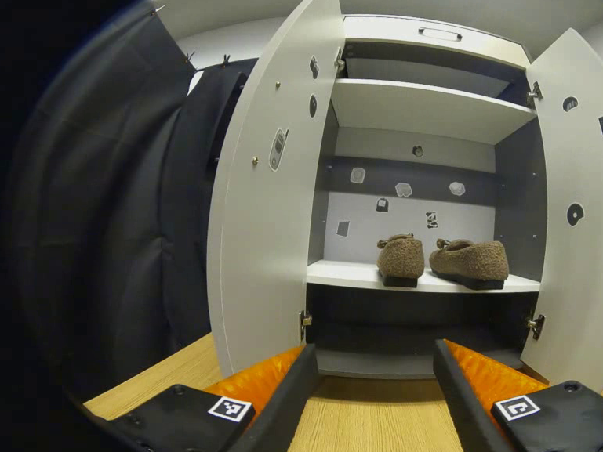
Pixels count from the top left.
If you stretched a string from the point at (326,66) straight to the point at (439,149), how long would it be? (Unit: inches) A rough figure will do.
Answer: 18 inches
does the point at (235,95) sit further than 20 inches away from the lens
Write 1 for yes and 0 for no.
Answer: 1
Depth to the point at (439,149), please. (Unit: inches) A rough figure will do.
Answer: 25 inches
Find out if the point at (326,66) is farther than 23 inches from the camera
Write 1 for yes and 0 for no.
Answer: 0
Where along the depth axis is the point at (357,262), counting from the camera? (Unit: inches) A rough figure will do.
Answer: 28 inches
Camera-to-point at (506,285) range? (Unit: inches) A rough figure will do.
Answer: 13 inches
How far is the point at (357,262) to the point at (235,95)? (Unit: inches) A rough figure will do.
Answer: 37 inches
